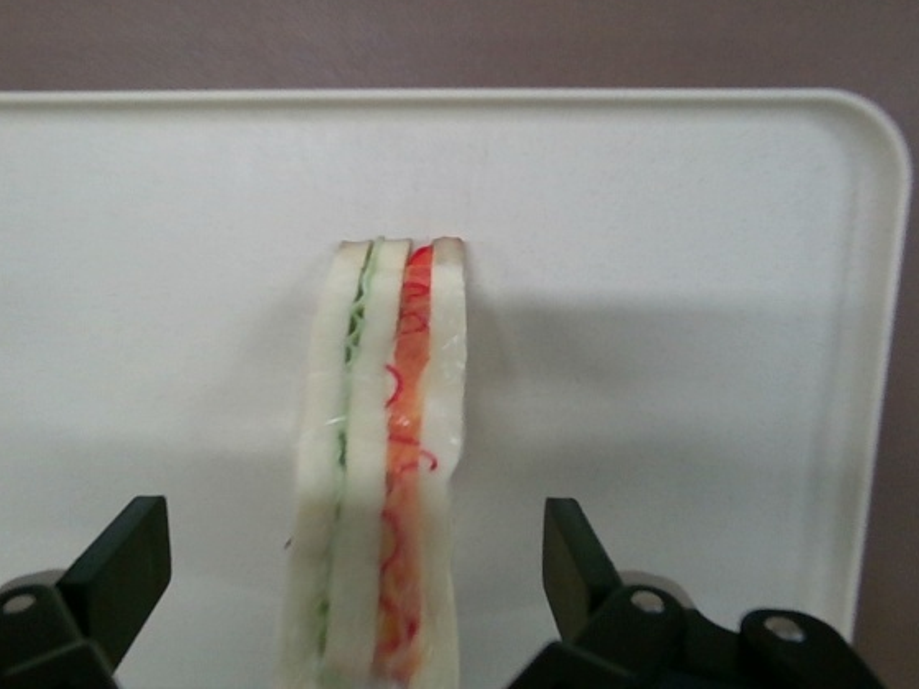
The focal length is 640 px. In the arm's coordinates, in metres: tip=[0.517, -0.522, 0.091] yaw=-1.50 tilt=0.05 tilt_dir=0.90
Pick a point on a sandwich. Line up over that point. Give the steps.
Sandwich: at (388, 426)
Going straight down, the gripper lands at: (366, 486)
Gap right in the image ≈ 0.005 m
Gap up in the image ≈ 0.014 m
Image right, in the arm's axes = (cos(yaw), sin(yaw)) = (cos(-1.50), sin(-1.50)) = (0.071, -0.997)
Image up, in the arm's axes = (-sin(yaw), cos(yaw)) = (0.997, 0.071)
Move = gap right × image right + gap up × image up = 0.005 × (0.071, -0.997) + 0.014 × (0.997, 0.071) = (0.014, -0.004) m
Target = tip + move = (0.517, -0.522) + (0.014, -0.004) = (0.531, -0.526) m
Distance to move = √(0.014² + (-0.004)²) = 0.015 m
Lined up to begin with (within 0.02 m)? 0.015 < 0.02, so yes
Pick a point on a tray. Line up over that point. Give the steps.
Tray: at (668, 313)
Going straight down, the gripper lands at: (366, 486)
Gap right in the image ≈ 0.106 m
Gap up in the image ≈ 0.038 m
Image right, in the arm's axes = (cos(yaw), sin(yaw)) = (cos(-1.50), sin(-1.50)) = (0.071, -0.997)
Image up, in the arm's axes = (-sin(yaw), cos(yaw)) = (0.997, 0.071)
Move = gap right × image right + gap up × image up = 0.106 × (0.071, -0.997) + 0.038 × (0.997, 0.071) = (0.045, -0.103) m
Target = tip + move = (0.517, -0.522) + (0.045, -0.103) = (0.562, -0.625) m
Distance to move = √(0.045² + (-0.103)²) = 0.112 m
Lined up to begin with (within 0.02 m)? 0.112 ≥ 0.02, so no
